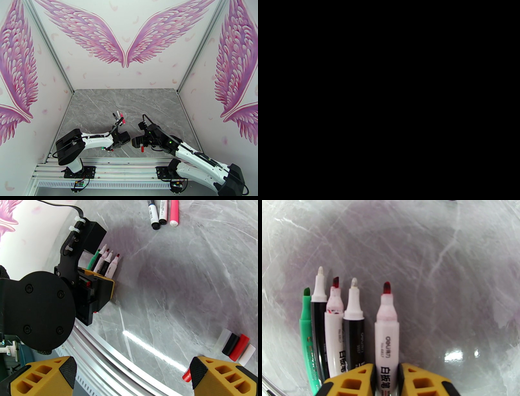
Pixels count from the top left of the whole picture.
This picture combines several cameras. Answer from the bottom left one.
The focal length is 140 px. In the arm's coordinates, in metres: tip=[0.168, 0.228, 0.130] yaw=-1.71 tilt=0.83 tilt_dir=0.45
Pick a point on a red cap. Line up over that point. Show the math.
Red cap: at (185, 376)
Going straight down, the gripper lands at: (176, 342)
Offset right in the picture: about 0.020 m
Offset up in the picture: about -0.052 m
Picture right, in the arm's axes = (cos(yaw), sin(yaw)) = (cos(-1.71), sin(-1.71)) = (-0.139, -0.990)
Picture up, in the arm's axes = (-sin(yaw), cos(yaw)) = (0.990, -0.139)
Move = offset right * picture right + offset up * picture up = 0.020 * (-0.139, -0.990) + (-0.052) * (0.990, -0.139) = (-0.054, -0.013) m
New position = tip + move = (0.168, 0.228) + (-0.054, -0.013) = (0.114, 0.215) m
Length of the move = sqrt((-0.054)^2 + (-0.013)^2) = 0.056 m
Lined up already (within 0.02 m)? 0.056 >= 0.02, so no
